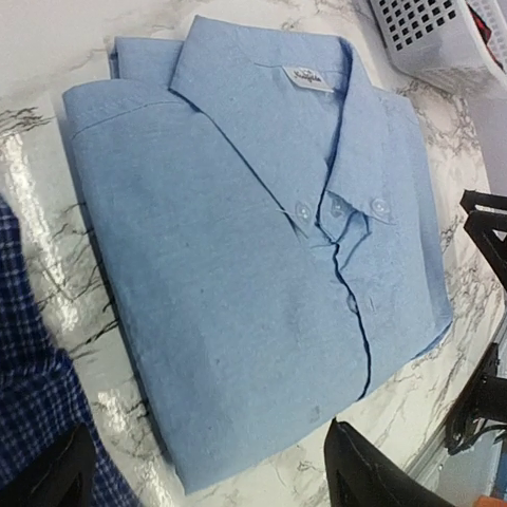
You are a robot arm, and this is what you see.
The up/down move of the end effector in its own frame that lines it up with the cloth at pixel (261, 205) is 4.3cm up.
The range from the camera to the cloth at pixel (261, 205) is 16.1cm.
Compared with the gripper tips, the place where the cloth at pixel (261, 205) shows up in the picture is higher.
